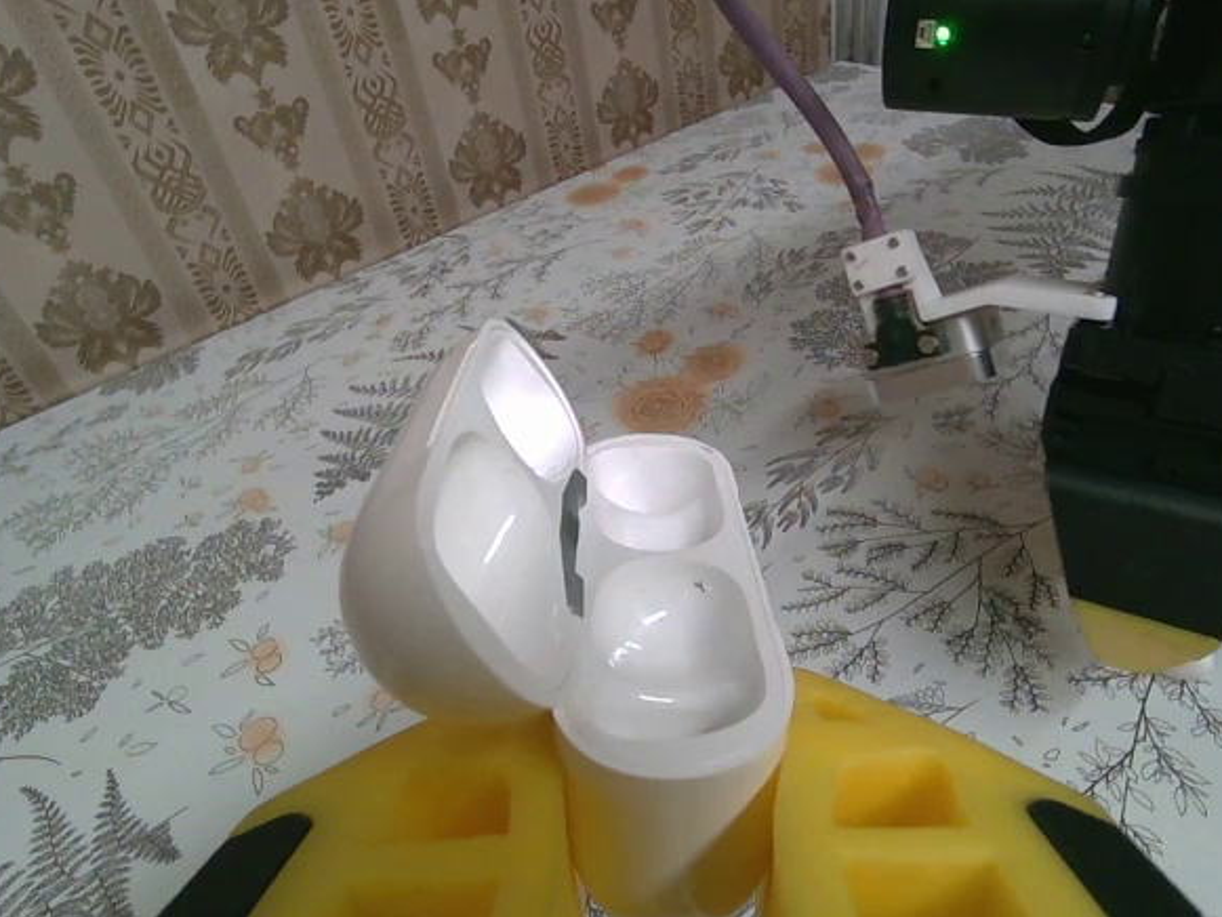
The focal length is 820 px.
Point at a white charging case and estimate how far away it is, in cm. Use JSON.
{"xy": [634, 629], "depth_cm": 8.0}
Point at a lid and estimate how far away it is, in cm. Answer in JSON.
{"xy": [461, 583], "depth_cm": 6.2}
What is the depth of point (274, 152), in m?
0.527
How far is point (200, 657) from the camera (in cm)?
30.7
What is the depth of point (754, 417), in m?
0.380
